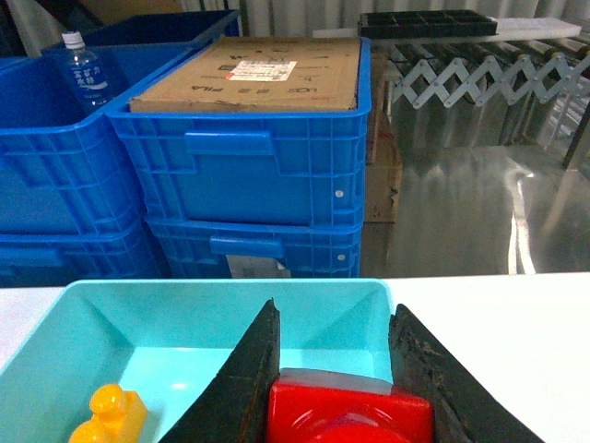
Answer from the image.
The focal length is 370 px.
(1) In the actual world, the red block located at <350, 416> is how far from point <357, 124>? Roughly is fine.
Solution: It comes to 378 mm.
(2) From where the camera sits, does point <348, 221> lie nearer than the red block located at <350, 416>? Reply YES or NO.
Solution: NO.
(3) What's the camera depth reading for the blue box located at <55, 342>? Roughly is fine.
Solution: Its depth is about 344 mm.
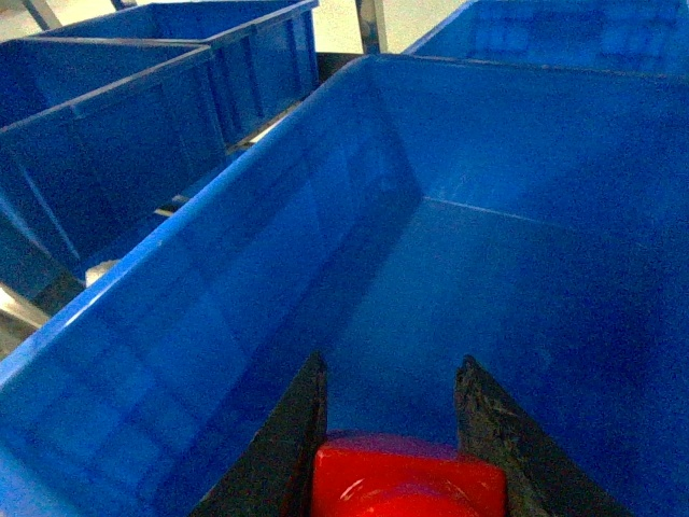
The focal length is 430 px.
(4) In the actual world, the open crate located at <163, 292> is how far from point <69, 290>? Roughly is fine.
Solution: It comes to 174 mm.
(5) From where the camera sits, does the open crate located at <163, 292> lie nearer than point <548, 26>? Reply YES or NO.
Solution: YES.
(6) What's the camera depth reading for point <200, 453>? Roughly is fine.
Solution: Its depth is about 319 mm.
